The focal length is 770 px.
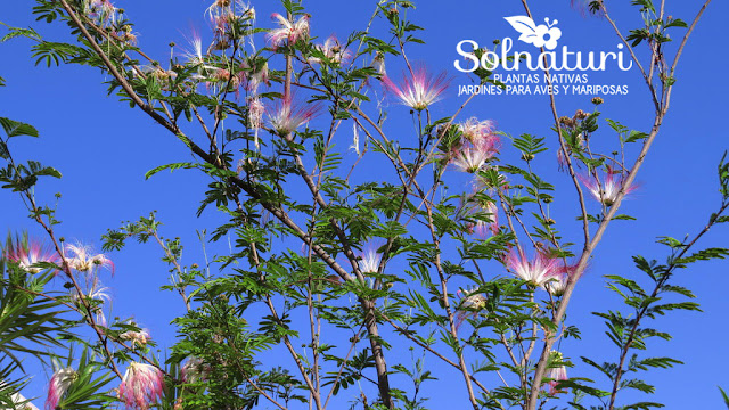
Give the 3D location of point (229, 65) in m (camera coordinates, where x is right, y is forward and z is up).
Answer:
(-0.66, 3.77, 0.68)

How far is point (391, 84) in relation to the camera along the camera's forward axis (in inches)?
159

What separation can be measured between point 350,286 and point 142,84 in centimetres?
137

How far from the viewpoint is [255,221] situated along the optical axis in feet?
12.8

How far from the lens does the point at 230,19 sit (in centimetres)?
360

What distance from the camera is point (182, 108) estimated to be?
12.0ft

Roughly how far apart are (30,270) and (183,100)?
1.59 m

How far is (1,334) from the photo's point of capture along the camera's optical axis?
4.85 metres

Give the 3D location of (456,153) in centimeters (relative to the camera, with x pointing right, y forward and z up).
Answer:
(49, 415, 28)

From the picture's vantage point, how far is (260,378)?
402 centimetres

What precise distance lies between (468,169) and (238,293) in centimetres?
138

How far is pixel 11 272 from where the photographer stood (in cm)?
442

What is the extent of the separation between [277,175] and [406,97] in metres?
0.78

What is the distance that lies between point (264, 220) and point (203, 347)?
735mm

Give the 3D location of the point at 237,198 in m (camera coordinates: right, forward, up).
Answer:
(-0.63, 3.85, 0.03)

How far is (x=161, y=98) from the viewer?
3.64m

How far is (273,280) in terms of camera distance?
11.6 feet

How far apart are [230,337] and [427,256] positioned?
3.60 ft
